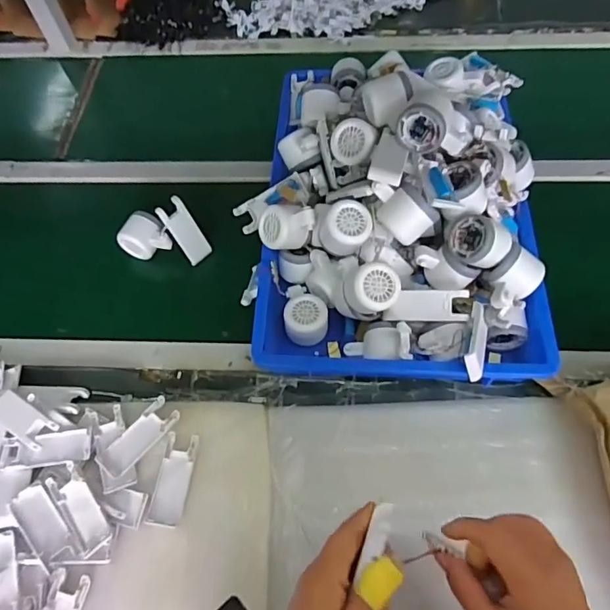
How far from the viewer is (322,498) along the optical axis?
1.867ft

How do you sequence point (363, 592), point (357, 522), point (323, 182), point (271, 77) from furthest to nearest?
point (271, 77)
point (323, 182)
point (357, 522)
point (363, 592)

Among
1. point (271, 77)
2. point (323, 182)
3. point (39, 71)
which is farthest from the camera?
point (39, 71)

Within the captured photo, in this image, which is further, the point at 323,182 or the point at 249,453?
the point at 323,182

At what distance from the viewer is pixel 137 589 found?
0.525 m

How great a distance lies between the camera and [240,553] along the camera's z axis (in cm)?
53.5

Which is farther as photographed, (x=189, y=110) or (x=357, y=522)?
(x=189, y=110)

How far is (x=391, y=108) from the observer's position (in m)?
0.602

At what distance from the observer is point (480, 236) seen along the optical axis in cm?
56.5

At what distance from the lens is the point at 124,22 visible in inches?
39.84

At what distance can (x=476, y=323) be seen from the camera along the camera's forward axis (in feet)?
1.837

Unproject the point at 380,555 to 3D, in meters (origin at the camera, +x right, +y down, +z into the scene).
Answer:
(0.051, 0.167, 0.320)

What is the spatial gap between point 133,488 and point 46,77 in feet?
4.697

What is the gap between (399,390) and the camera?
624mm

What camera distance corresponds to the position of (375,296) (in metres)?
0.549

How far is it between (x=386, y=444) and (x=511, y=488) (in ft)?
0.500

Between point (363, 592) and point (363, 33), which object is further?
point (363, 33)

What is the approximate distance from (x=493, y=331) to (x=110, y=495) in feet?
1.650

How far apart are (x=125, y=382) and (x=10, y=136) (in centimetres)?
135.2

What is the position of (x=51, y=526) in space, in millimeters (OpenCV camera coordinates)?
(-284, 248, 537)

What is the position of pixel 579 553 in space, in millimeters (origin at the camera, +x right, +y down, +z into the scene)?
(306, 277, 534)

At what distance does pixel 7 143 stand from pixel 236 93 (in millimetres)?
1034

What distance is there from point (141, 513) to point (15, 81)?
147.2 centimetres
